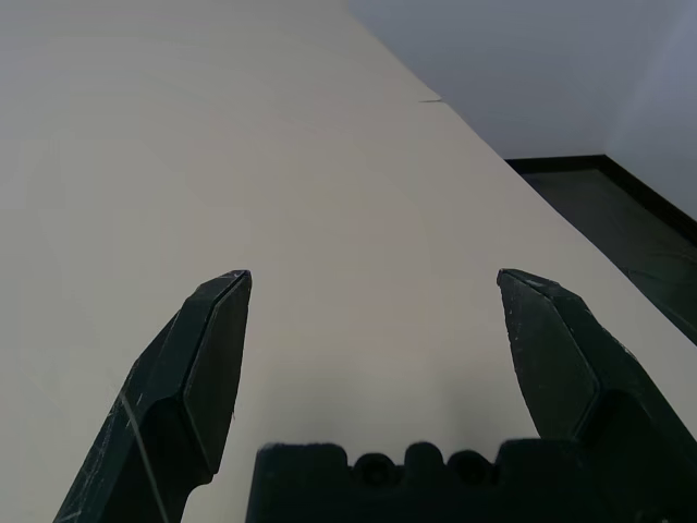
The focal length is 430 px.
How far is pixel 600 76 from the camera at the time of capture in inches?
54.65

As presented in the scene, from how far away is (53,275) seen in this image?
225 mm

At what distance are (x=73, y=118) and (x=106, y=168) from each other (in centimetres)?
9.4

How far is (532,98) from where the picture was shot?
138.1cm

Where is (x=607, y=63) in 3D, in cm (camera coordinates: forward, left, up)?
(135.8, -84.9, 63.4)

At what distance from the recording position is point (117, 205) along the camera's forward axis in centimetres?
27.5

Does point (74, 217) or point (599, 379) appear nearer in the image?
point (599, 379)

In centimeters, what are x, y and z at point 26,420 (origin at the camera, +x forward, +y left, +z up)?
(16.8, 12.5, -6.3)

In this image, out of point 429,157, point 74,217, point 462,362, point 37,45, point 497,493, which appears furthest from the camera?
point 37,45

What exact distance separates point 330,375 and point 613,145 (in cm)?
185.2

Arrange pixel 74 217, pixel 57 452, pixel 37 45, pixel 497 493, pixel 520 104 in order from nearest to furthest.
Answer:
pixel 497 493 → pixel 57 452 → pixel 74 217 → pixel 37 45 → pixel 520 104

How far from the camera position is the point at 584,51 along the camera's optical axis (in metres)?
1.30

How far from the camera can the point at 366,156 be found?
1.163 feet

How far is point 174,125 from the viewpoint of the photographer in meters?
0.36

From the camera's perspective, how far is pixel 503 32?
119.2 cm

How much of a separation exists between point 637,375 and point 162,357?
0.09 meters

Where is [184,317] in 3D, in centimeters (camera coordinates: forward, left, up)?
(9.2, 3.4, -1.2)

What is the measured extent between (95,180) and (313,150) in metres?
0.16

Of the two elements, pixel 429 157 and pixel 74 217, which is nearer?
pixel 74 217

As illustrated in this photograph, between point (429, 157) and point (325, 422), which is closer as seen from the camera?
point (325, 422)

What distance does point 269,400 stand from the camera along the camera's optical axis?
7.29 inches

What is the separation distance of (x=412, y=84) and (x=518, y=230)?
272 millimetres

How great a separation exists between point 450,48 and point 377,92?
2.851ft
